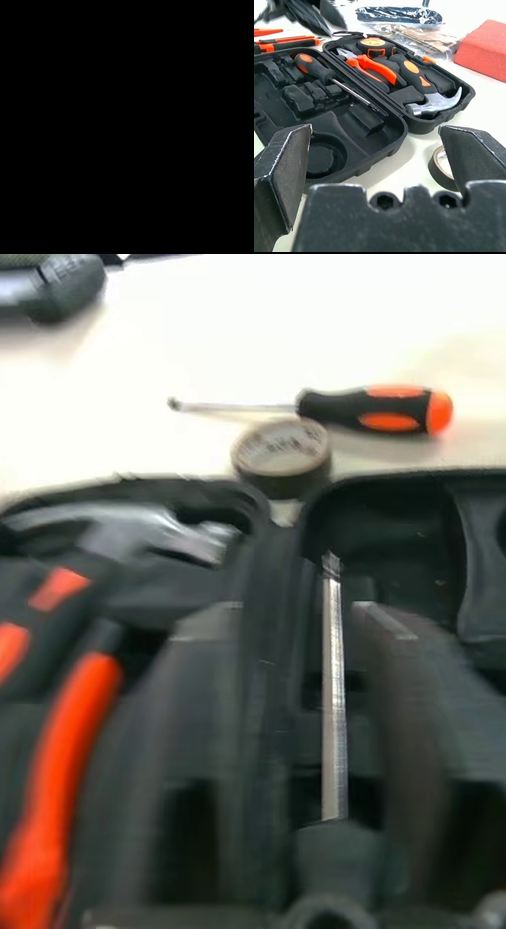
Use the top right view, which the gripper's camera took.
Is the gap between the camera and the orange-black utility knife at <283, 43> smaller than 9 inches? no
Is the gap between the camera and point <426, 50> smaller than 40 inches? yes
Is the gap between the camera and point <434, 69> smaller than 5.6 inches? no
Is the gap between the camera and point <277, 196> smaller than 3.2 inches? yes
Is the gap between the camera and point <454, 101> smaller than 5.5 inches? no
